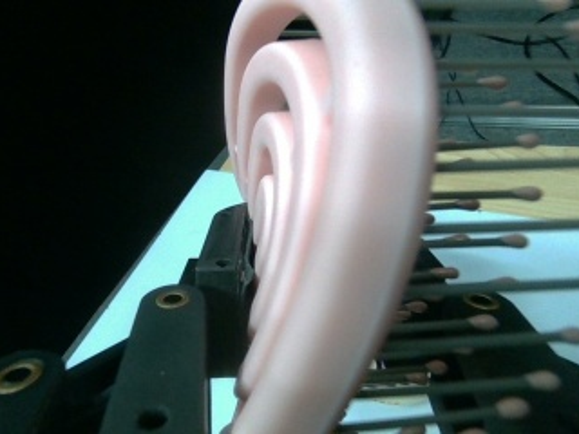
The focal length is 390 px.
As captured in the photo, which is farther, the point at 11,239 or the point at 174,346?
the point at 11,239

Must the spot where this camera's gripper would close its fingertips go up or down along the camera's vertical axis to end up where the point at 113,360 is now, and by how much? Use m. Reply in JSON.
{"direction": "down", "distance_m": 0.018}

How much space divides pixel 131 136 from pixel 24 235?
380 mm

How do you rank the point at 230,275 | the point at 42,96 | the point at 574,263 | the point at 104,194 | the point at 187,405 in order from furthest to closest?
the point at 104,194 → the point at 42,96 → the point at 574,263 → the point at 230,275 → the point at 187,405

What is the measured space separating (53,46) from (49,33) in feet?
0.092

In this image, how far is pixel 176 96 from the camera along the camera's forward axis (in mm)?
1183

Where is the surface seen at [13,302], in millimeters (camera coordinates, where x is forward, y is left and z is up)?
(937, 693, -216)

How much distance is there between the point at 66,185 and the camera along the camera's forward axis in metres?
0.984

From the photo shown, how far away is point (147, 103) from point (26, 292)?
0.601 metres

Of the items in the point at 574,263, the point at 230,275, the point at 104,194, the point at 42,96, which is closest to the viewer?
the point at 230,275

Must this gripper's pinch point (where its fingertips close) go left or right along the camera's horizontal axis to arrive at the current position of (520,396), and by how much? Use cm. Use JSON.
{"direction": "right", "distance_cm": 3.0}

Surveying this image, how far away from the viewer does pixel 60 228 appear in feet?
3.250

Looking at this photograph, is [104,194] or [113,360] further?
[104,194]

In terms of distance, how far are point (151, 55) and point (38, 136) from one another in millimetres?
387

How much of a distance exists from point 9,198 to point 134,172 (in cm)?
32.0

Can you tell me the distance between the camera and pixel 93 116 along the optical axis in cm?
100.4

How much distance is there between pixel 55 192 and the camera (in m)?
0.968

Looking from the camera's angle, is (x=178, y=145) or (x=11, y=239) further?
(x=178, y=145)

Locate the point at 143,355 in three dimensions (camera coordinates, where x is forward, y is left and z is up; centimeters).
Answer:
(5.9, 2.2, -2.1)

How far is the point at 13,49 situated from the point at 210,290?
106.3cm

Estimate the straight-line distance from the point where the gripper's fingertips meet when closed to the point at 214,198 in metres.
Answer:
0.463

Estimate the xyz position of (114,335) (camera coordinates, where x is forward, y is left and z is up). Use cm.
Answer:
(48.9, 22.4, -15.2)

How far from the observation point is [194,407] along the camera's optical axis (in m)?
0.051

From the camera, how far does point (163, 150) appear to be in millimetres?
1173

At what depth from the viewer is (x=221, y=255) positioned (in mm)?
86

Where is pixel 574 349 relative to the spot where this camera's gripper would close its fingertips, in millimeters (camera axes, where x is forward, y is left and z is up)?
(156, -185, -81)

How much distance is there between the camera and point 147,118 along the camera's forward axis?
1.118 m
